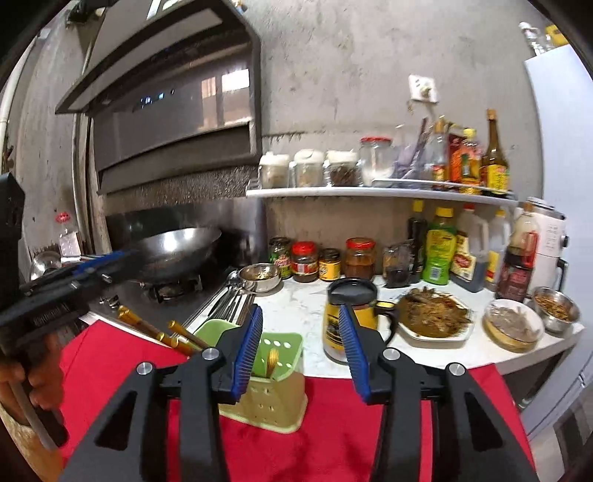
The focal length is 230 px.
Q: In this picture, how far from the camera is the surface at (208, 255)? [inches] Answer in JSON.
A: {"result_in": 23.4}
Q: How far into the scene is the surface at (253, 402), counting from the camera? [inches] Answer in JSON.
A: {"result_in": 9.1}
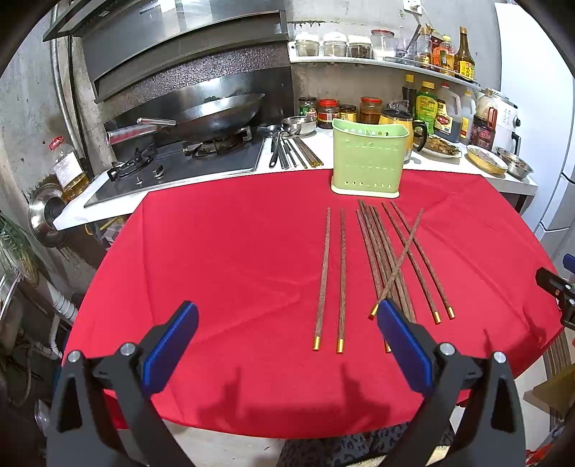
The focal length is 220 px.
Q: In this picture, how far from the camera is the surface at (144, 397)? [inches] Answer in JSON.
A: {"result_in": 1.7}
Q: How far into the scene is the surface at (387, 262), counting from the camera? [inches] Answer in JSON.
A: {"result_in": 11.3}
